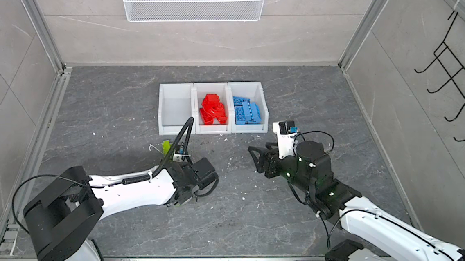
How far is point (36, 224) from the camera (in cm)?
45.3
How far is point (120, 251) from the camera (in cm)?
79.3
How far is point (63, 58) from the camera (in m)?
1.248
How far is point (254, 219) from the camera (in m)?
0.848
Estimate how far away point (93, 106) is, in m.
1.105
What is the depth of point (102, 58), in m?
1.247
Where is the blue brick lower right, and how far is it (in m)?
(247, 112), 1.013 m
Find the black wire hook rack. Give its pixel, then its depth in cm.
(443, 54), 79.1 cm
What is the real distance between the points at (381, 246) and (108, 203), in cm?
47.9
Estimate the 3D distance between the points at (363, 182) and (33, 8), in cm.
121.8
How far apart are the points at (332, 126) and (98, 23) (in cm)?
92.2
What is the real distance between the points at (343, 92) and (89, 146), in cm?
96.1
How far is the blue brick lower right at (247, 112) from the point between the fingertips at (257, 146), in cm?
18.9
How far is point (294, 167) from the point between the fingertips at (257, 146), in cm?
14.4
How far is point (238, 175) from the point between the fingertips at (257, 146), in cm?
14.5
